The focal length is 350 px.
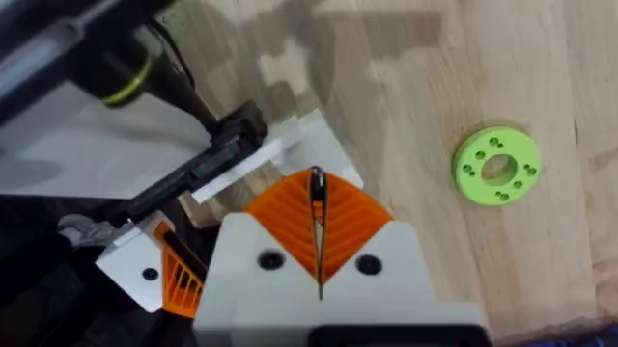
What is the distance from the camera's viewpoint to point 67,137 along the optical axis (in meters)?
0.126

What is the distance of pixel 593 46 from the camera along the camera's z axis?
348 mm

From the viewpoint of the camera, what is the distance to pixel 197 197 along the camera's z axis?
20.2cm

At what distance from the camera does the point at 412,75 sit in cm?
36.4

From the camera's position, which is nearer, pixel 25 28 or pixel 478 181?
pixel 25 28

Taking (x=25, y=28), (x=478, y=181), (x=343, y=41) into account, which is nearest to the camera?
(x=25, y=28)

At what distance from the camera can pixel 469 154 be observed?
0.373 meters

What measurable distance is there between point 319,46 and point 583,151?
0.311 meters

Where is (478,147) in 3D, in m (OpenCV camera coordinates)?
(0.173, -0.022, 0.370)

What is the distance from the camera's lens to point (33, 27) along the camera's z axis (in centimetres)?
7.8

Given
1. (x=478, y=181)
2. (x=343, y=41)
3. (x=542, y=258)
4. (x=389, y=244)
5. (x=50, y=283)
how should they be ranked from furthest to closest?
(x=50, y=283) → (x=542, y=258) → (x=478, y=181) → (x=343, y=41) → (x=389, y=244)

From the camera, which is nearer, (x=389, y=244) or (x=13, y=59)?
(x=13, y=59)

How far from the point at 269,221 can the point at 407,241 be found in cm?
5.1

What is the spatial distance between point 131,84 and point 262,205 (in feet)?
0.222

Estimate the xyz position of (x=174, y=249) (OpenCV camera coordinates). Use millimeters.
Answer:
(-95, 55, 242)

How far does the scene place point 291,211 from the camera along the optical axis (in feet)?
0.470

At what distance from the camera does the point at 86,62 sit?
85mm

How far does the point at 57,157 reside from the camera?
131 mm

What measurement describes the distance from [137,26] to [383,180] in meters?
0.349

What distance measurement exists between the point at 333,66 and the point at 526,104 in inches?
8.14

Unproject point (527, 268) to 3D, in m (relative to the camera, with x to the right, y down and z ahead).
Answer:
(0.271, 0.127, 0.445)

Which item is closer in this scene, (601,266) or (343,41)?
(343,41)

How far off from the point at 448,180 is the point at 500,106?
0.096 m
